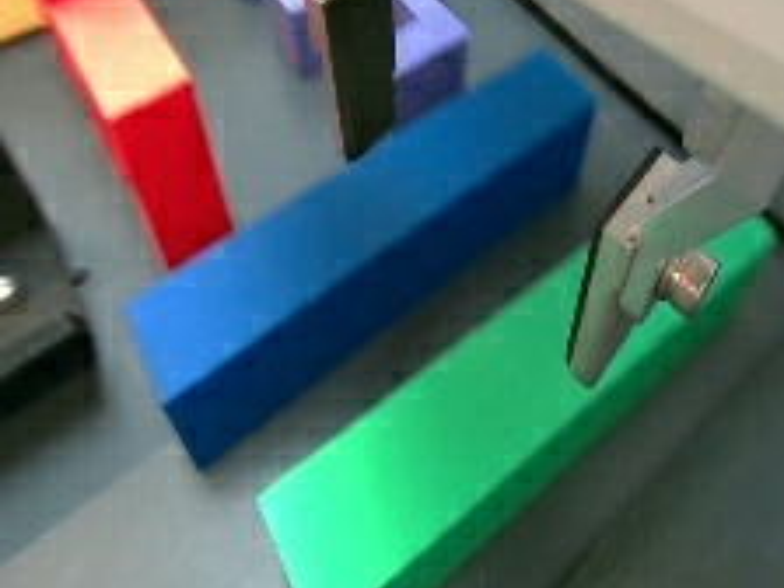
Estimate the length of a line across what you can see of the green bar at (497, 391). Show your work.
True size ≈ 5.2 cm
Opposite edges: (456, 346), (565, 465)
Apparent size = √((565 − 456)² + (465 − 346)²) = 161 px
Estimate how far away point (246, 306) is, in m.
0.19
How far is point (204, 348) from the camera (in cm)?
18.0
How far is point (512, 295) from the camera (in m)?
0.24
